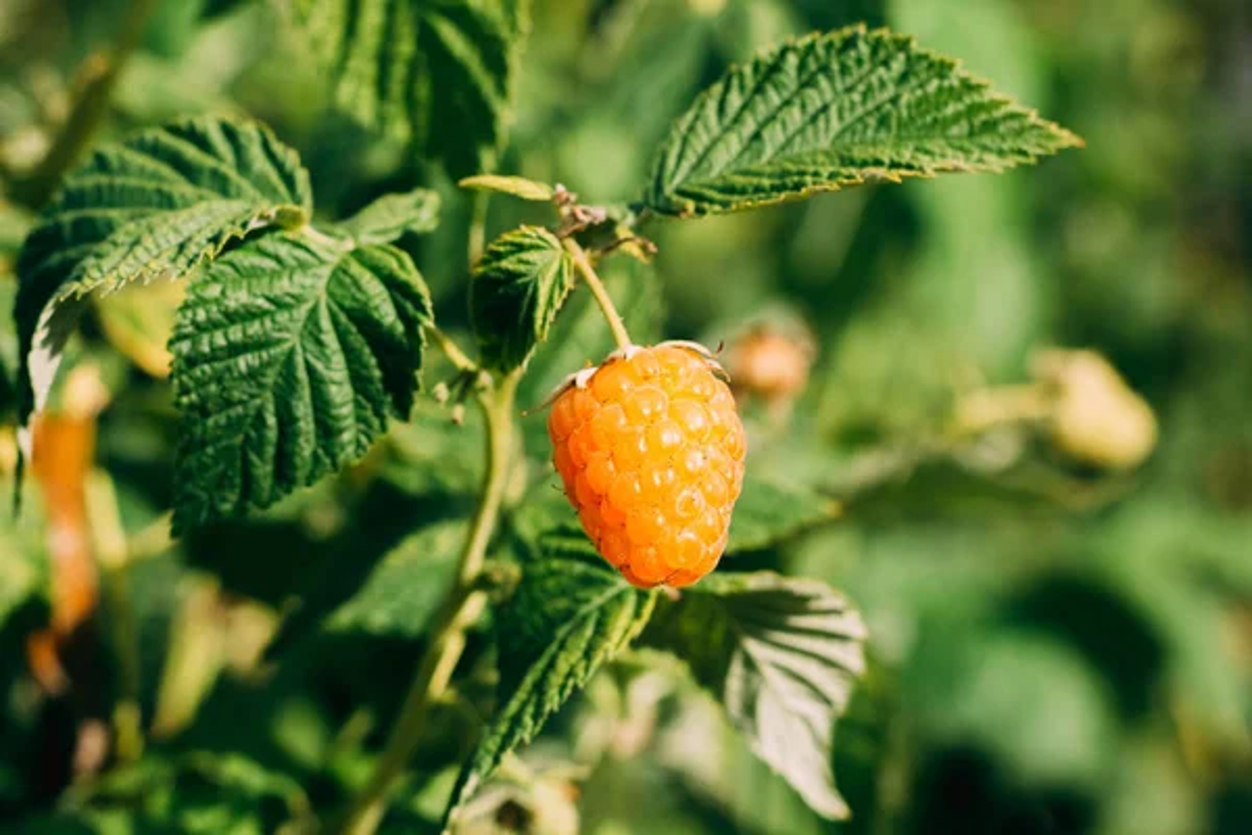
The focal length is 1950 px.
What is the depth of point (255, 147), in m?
0.206
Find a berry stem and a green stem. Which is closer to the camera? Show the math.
Berry stem: pixel (599, 293), depth ≈ 18.7 cm
Green stem: pixel (117, 612), depth ≈ 27.6 cm
Compare the depths: 18.7 < 27.6
Closer to the camera: berry stem
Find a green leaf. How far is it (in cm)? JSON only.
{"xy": [837, 124], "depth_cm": 20.0}
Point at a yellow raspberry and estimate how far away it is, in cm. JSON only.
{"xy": [652, 460], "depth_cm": 18.7}
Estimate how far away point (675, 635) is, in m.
0.210
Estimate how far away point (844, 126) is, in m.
0.200
